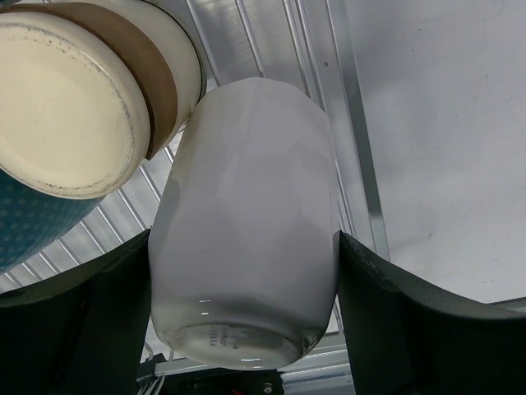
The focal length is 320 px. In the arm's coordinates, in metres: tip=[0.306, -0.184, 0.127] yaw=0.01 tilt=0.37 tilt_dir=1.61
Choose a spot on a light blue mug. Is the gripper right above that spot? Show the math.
Light blue mug: at (35, 218)
Spot straight below the gripper: (249, 237)
Offset right in the image ~ -0.102 m
Offset up in the image ~ 0.005 m
Image right, in the arm's axes = (cos(yaw), sin(yaw)) = (cos(0.01), sin(0.01)) = (1.000, 0.010)
Image up, in the arm's axes = (-sin(yaw), cos(yaw)) = (-0.010, 1.000)
Move = offset right * image right + offset up * image up = -0.102 * (1.000, 0.010) + 0.005 * (-0.010, 1.000) = (-0.102, 0.004) m
Goal = tip + move = (0.306, -0.184) + (-0.102, 0.004) = (0.204, -0.180) m
Length of the move = sqrt((-0.102)**2 + 0.004**2) = 0.102 m
Lined up (within 0.02 m)? 0.102 >= 0.02, so no
